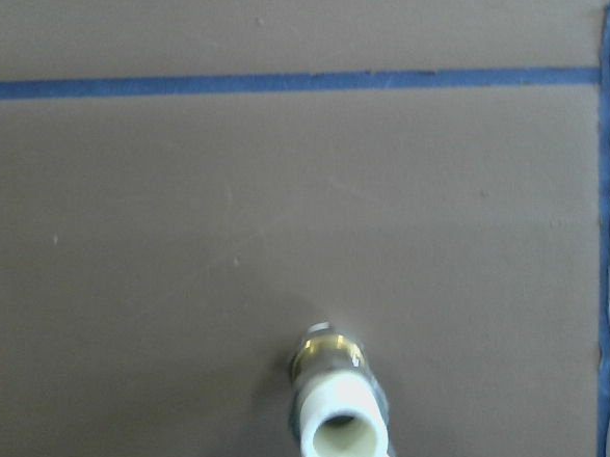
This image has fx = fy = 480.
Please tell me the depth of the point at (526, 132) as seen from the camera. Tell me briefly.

271 millimeters, roughly.

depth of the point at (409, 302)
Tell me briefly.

Looks like 274 millimeters.

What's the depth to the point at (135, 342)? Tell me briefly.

Maybe 270 millimeters.

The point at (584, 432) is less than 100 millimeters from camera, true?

No.

